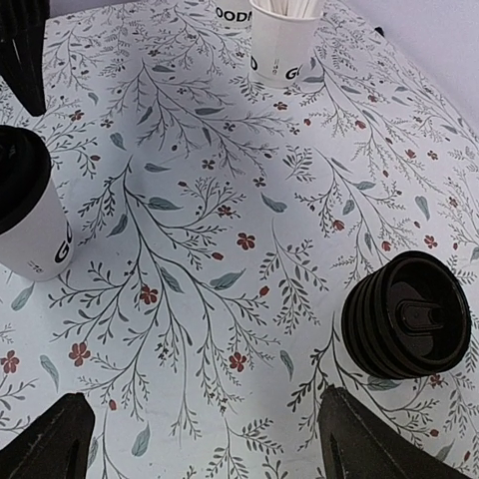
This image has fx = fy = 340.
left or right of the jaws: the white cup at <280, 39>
Right!
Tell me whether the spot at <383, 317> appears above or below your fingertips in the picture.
The spot at <383, 317> appears above the fingertips in the picture.
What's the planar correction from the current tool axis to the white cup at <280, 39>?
Move the gripper 9.4 centimetres right and 14.9 centimetres up.
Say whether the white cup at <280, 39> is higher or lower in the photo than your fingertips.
In the photo, the white cup at <280, 39> appears higher than the fingertips.
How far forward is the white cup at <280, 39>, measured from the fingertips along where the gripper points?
33.8 centimetres ahead.
